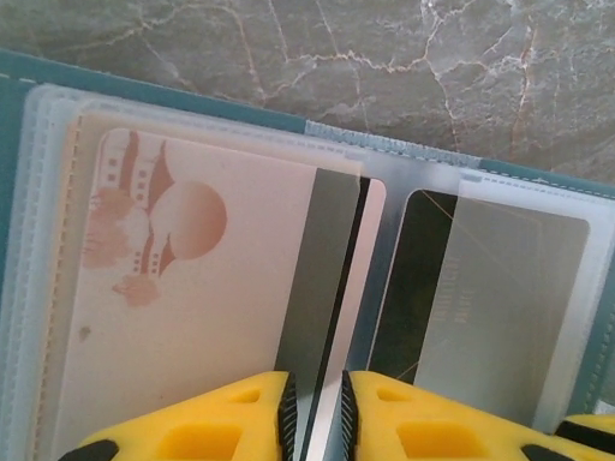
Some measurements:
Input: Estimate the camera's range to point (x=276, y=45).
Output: Roughly 3.5 inches from the viewpoint.
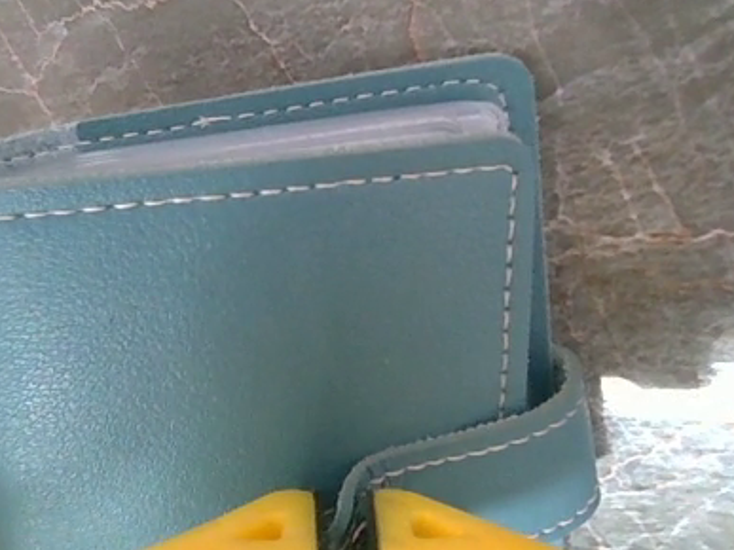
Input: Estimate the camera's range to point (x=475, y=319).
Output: Roughly 3.5 inches from the viewpoint.
